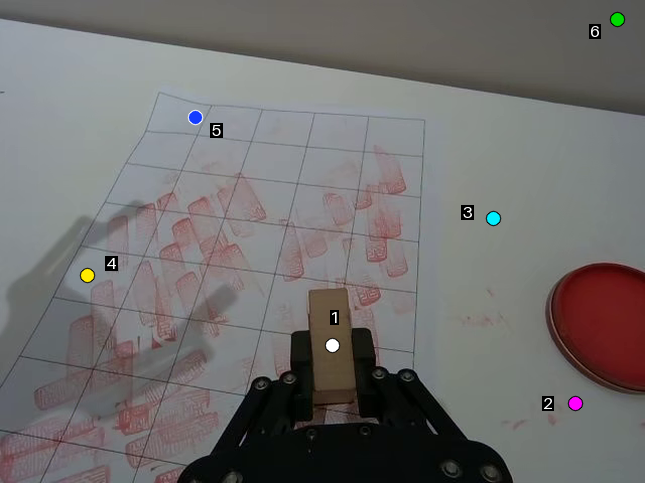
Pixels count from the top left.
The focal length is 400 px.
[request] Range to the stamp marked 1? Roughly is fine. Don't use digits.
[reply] Seventeen centimetres
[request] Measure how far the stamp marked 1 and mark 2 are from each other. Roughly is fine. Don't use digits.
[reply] Thirteen centimetres
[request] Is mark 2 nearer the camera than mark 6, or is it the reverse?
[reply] Mark 2
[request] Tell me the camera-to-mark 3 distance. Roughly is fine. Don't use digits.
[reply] Twenty-four centimetres
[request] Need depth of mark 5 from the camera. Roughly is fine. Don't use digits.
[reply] Twenty-nine centimetres
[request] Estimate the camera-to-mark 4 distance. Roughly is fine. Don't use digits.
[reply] Twenty-three centimetres
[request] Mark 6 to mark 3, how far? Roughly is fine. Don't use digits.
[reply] Fifteen centimetres
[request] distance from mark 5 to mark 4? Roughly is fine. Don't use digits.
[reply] Fourteen centimetres
